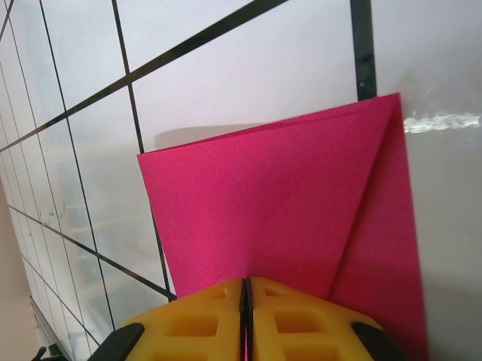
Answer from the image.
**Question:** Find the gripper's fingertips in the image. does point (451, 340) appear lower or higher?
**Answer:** lower

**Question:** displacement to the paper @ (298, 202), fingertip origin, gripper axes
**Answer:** 12 millimeters to the right, then 35 millimeters up, then 3 millimeters back

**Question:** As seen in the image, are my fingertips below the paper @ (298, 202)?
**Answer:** yes

